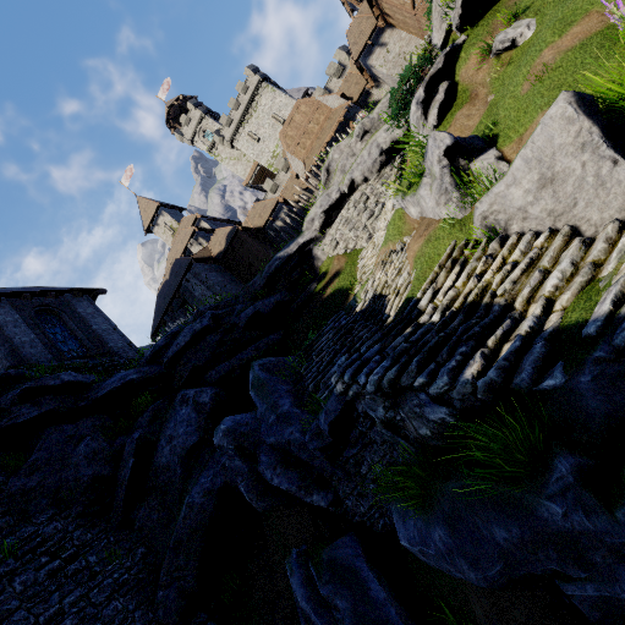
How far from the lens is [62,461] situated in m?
14.1

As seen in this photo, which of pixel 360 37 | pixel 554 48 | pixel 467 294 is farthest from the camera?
pixel 360 37

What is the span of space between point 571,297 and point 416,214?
6.31 metres

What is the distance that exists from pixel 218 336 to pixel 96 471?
21.5ft

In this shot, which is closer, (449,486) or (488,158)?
(449,486)

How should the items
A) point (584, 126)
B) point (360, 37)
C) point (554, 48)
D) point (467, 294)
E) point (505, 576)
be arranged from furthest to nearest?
point (360, 37), point (554, 48), point (467, 294), point (584, 126), point (505, 576)

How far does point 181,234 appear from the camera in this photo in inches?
1458

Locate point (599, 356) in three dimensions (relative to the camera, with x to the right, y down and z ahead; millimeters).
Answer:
(2710, 403, 3675)

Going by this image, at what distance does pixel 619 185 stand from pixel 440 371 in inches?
131

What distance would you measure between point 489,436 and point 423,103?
10.8 meters

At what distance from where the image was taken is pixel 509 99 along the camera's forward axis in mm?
8781

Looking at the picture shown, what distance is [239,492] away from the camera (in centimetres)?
1379

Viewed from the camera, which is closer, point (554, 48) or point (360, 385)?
point (360, 385)

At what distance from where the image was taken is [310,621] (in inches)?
334

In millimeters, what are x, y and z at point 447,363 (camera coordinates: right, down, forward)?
(1773, 657, 5180)

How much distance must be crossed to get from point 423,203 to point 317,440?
19.8 ft

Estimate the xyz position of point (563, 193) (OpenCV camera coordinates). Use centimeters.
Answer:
(370, -176, 556)

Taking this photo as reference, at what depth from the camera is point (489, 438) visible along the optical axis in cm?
421

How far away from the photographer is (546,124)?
17.3 feet

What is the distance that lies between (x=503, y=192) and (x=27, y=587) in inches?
600

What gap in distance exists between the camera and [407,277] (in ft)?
31.7

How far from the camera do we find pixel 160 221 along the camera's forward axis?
44.8m
